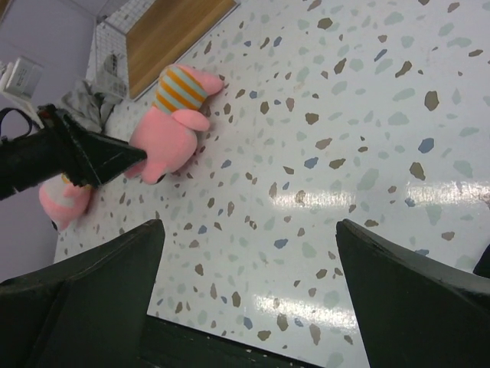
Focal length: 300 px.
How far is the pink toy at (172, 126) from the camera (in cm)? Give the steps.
Real size ≈ 18.0 cm
Opposite edges: (146, 183), (199, 70)
Apparent size = sqrt((199 - 146)^2 + (183 - 70)^2) = 125 px
Depth = focal length * real size / apparent size = 300 * 18.0 / 125 = 43.2 cm
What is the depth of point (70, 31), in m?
0.82
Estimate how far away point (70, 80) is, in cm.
80.8
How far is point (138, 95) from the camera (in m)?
0.61
